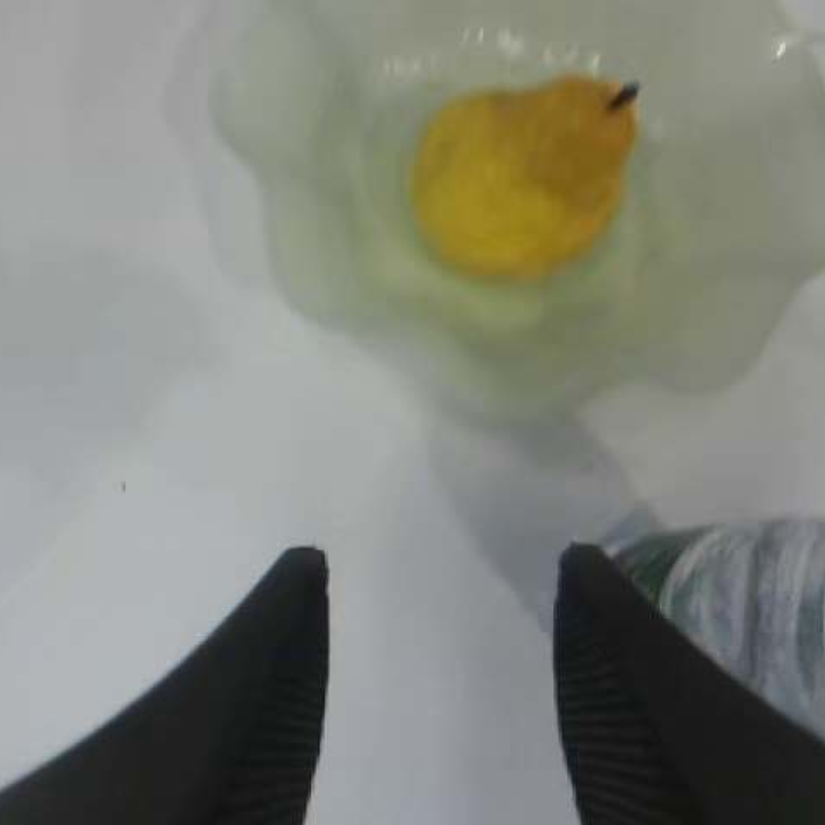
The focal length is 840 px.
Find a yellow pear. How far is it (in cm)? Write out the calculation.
Position in the image: (523, 174)
Edge pixels: (522, 90), (522, 279)
Span in pixels = 279 - 90 = 189 px
Physical span ~ 6.2 cm
Depth = focal length * physical span / span in pixels = 840 * 6.2 / 189 = 27.6 cm
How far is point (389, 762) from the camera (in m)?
0.276
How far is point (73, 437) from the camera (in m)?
0.291
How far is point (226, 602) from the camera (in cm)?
28.3
